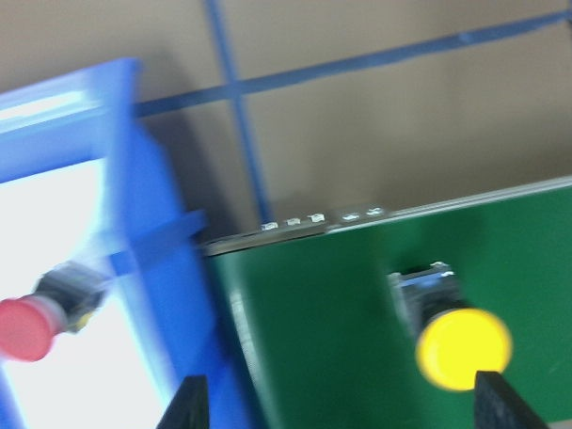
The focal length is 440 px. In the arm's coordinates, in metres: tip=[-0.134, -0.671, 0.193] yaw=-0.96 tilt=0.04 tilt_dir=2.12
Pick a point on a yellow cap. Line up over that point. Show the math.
Yellow cap: pixel (463, 342)
Where the gripper would land: (331, 295)
Offset right in the image ≈ 0.066 m
Offset up in the image ≈ -0.010 m
Image right, in the arm's axes = (cos(yaw), sin(yaw)) = (cos(-0.96), sin(-0.96)) = (0.574, -0.819)
Image up, in the arm's axes = (-sin(yaw), cos(yaw)) = (0.819, 0.574)
Move = offset right · image right + offset up · image up = 0.066 · (0.574, -0.819) + (-0.010) · (0.819, 0.574) = (0.030, -0.060) m
Goal = tip + move = (-0.134, -0.671) + (0.030, -0.060) = (-0.104, -0.731) m
Distance to move = √(0.030² + (-0.060)²) = 0.067 m
Lined up before moving (within 0.02 m)? 0.067 ≥ 0.02, so no
